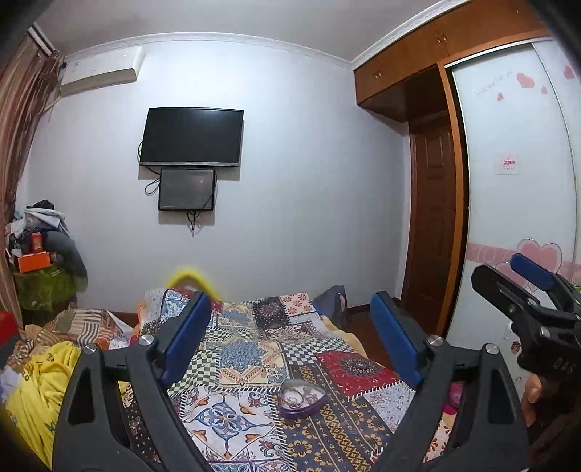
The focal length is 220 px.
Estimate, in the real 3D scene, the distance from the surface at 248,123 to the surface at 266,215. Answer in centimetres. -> 71.6 cm.
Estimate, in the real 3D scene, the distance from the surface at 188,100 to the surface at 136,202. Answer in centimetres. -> 84.4 cm.
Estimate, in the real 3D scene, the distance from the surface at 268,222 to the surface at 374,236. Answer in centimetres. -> 102.8 cm.
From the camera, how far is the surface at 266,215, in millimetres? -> 1635 mm.
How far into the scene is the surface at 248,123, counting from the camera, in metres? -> 1.509 m.
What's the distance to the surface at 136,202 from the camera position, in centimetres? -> 128.9 cm.
